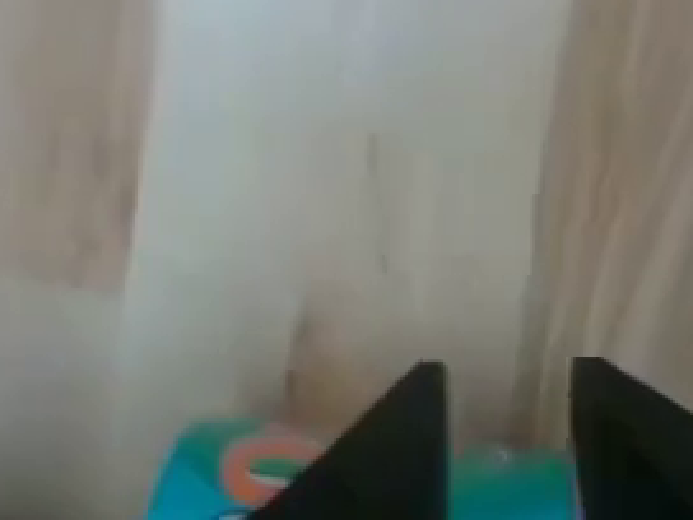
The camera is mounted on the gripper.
What's the depth of pixel (515, 319) in this frame, in millimetres? Format: JSON
Answer: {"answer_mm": 197}
Range to pixel (470, 360), in millimetres? Format: JSON
Answer: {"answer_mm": 201}
how far away is pixel (543, 363) from the camera in this shot
(Unit: millimetres) Format: JSON
Answer: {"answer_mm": 199}
From the camera, how far is pixel (273, 223), in millimetres? Format: JSON
Answer: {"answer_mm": 200}
Under 100 millimeters from the camera, pixel (602, 187)? Format: JSON
Answer: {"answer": false}
